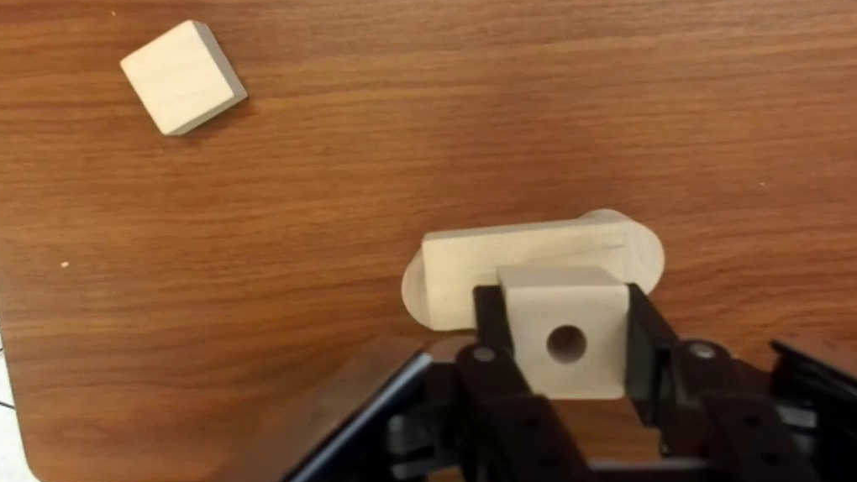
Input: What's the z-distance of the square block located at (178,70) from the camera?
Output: ~8.5 in
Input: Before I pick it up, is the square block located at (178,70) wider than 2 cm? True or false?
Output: true
